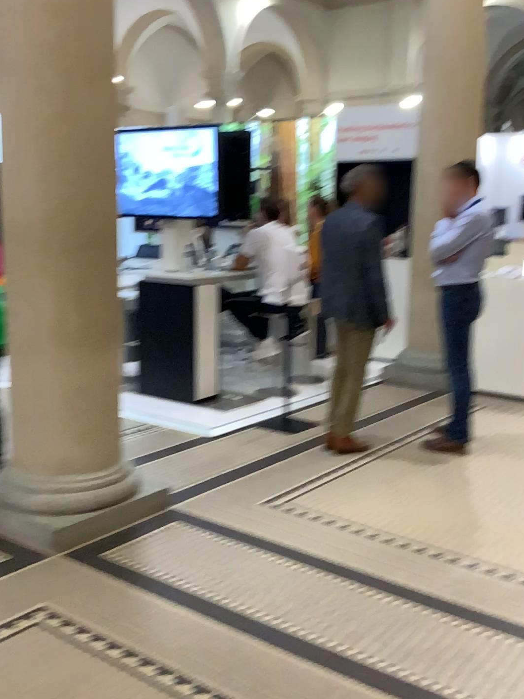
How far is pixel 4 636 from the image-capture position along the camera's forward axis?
2.78 m

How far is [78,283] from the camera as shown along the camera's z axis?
11.7 feet

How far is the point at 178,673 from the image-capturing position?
2.60 meters

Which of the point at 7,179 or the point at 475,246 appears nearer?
the point at 7,179

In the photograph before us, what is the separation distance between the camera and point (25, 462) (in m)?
3.64

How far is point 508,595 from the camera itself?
3.19 metres

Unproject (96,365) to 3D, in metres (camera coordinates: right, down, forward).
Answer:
(-0.78, 0.08, 3.72)

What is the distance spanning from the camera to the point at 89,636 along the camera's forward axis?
2793 millimetres

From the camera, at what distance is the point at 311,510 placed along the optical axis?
4063mm

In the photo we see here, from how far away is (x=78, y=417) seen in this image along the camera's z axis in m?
3.68

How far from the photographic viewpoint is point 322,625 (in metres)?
2.93

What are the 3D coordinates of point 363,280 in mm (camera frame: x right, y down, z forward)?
(610, -414, 4740)

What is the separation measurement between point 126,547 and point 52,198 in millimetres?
1581

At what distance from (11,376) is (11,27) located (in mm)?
1540

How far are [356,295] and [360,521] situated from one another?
1.43 meters

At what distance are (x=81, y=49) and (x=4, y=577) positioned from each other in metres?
2.25

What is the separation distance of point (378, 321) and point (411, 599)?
2030mm

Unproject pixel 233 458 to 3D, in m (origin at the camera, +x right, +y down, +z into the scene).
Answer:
(-0.17, 0.66, 4.82)

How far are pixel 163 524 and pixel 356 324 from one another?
1730 millimetres
